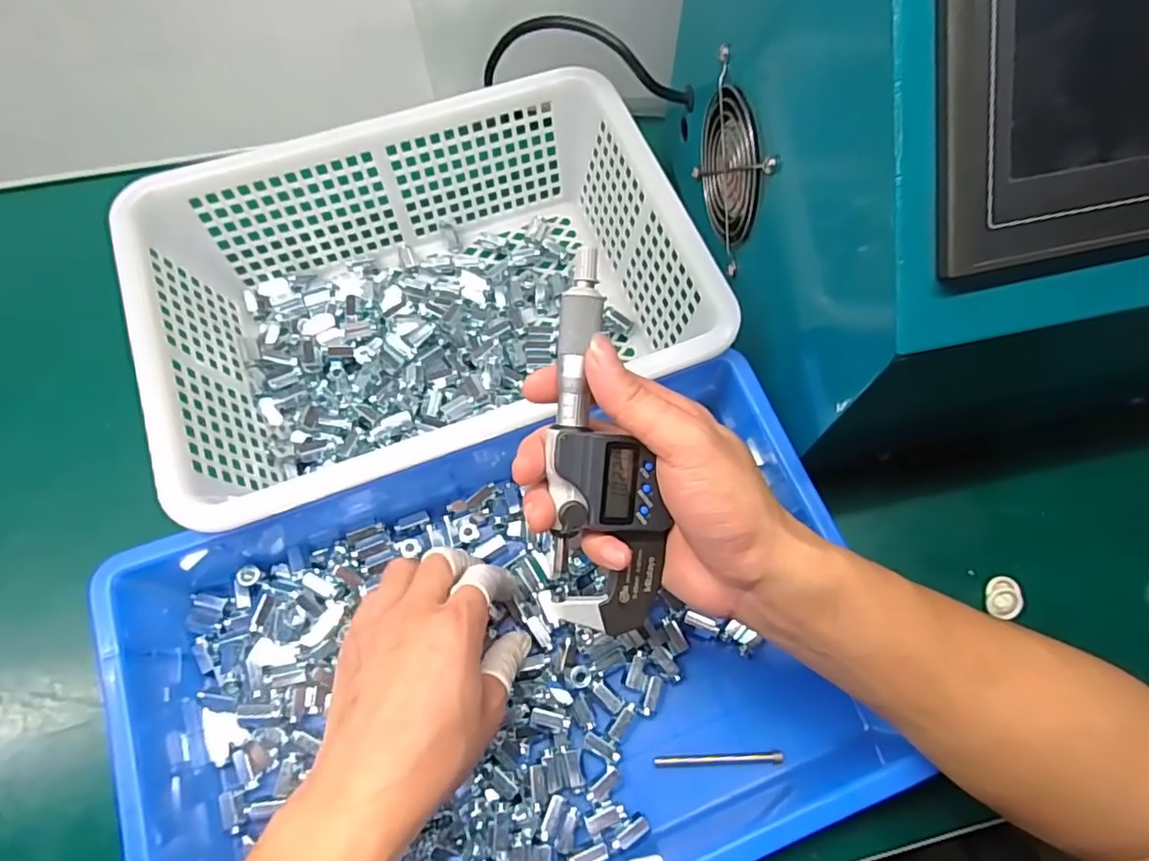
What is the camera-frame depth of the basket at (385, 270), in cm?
38.0
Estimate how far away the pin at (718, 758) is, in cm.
33.0
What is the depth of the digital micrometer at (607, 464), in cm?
25.4
